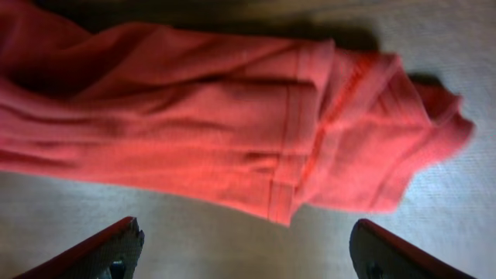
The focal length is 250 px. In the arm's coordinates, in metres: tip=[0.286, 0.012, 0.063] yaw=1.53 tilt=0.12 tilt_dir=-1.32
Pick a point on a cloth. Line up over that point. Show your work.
Cloth: pixel (260, 125)
Spot straight below the gripper: (256, 161)
Gap right in the picture ≈ 0.002 m
Gap up in the picture ≈ 0.023 m
Picture right, in the arm's axes = (cos(yaw), sin(yaw)) = (cos(1.53), sin(1.53)) = (0.041, 0.999)
Picture up, in the arm's axes = (-sin(yaw), cos(yaw)) = (-0.999, 0.041)
Move = gap right × picture right + gap up × picture up = 0.002 × (0.041, 0.999) + 0.023 × (-0.999, 0.041) = (-0.023, 0.003) m
New position = tip + move = (0.286, 0.012) + (-0.023, 0.003) = (0.263, 0.015) m
Distance to move = √((-0.023)² + 0.003²) = 0.023 m
Lined up before the move (within 0.02 m)? 0.023 ≥ 0.02, so no
